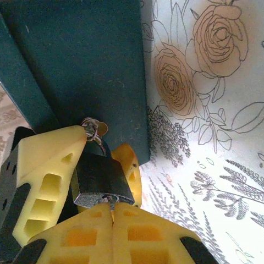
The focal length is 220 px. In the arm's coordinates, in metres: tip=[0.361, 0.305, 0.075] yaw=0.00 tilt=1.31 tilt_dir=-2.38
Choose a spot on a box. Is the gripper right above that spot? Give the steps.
Box: at (75, 67)
Where the gripper would land: (227, 166)
Gap right in the picture ≈ -0.073 m
Gap up in the picture ≈ 0.011 m
Picture right, in the arm's axes = (cos(yaw), sin(yaw)) = (cos(0.00), sin(0.00)) = (1.000, 0.000)
Picture up, in the arm's axes = (-sin(yaw), cos(yaw)) = (0.000, 1.000)
Move = gap right · picture right + gap up · picture up = -0.073 · (1.000, 0.000) + 0.011 · (0.000, 1.000) = (-0.073, 0.011) m
New position = tip + move = (0.361, 0.305) + (-0.073, 0.011) = (0.288, 0.316) m
Distance to move = √((-0.073)² + 0.011²) = 0.074 m
Lined up (within 0.02 m)? 0.074 ≥ 0.02, so no
